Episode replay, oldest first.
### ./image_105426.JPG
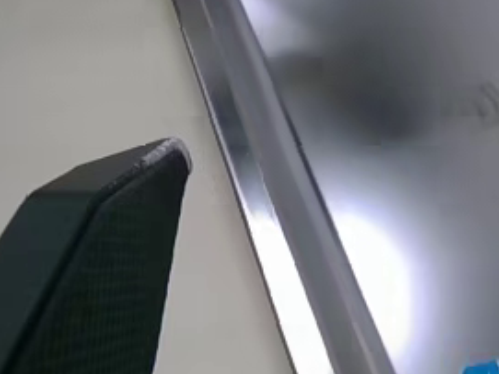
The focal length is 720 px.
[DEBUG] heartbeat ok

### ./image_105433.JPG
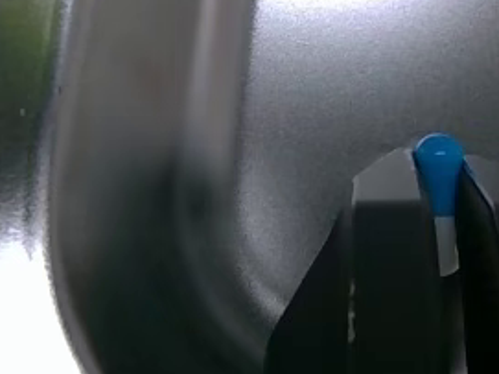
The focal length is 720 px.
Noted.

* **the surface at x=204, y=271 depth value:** 4 inches
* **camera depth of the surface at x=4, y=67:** 3 inches
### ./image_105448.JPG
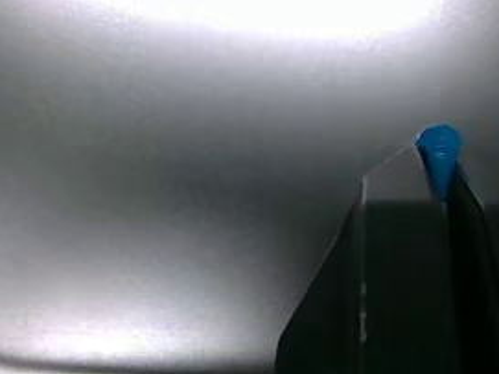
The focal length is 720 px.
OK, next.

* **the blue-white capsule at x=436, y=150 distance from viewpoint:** 4 inches
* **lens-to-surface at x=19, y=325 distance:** 4 inches
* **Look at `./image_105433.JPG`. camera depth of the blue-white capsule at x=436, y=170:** 4 inches
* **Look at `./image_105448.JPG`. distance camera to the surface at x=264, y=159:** 4 inches
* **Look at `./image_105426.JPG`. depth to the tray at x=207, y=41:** 10 inches
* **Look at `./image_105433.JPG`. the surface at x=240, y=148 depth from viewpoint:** 4 inches
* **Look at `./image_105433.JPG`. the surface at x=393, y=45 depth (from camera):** 4 inches
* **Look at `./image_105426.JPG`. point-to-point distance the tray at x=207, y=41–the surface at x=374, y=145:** 3 inches
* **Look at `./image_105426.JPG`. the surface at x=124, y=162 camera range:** 4 inches
